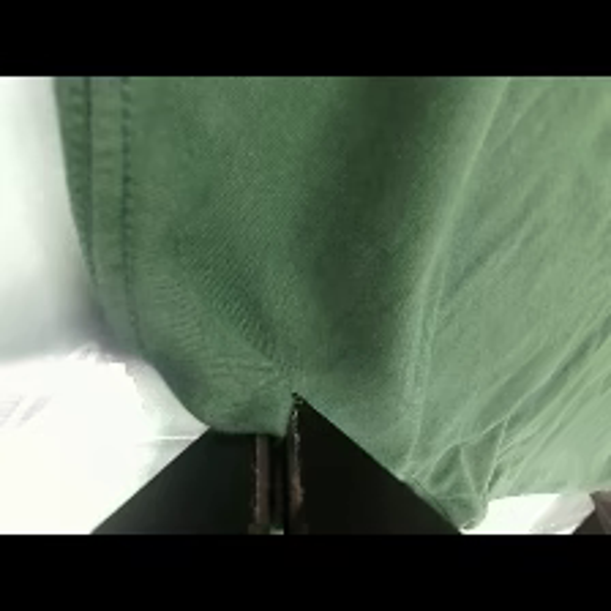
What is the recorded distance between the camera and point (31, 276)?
12.7 centimetres

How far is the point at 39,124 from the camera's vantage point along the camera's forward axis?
0.11m

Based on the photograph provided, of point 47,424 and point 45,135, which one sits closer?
point 45,135

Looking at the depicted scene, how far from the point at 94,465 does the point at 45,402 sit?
0.099ft

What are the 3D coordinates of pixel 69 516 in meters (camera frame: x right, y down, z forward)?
(-0.058, 0.055, 0.178)

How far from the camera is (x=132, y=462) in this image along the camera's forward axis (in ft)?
0.59

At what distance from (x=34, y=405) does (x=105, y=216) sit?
5.0 cm

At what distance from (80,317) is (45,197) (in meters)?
0.03

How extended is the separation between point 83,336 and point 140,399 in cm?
2.9

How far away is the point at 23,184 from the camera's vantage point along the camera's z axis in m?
0.12

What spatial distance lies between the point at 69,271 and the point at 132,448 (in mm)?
62

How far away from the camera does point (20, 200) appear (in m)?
0.12

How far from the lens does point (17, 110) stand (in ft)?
0.35

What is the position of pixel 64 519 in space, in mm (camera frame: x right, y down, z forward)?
(-60, 55, 177)

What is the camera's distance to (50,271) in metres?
0.13

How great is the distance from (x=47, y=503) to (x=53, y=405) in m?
0.04

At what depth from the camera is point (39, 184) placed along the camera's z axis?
11.7 cm

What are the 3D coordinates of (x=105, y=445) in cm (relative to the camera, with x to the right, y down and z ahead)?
(-4.6, 3.4, 16.9)

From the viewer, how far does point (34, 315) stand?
0.13 metres

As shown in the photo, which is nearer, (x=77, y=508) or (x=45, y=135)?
(x=45, y=135)

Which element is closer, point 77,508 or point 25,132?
point 25,132
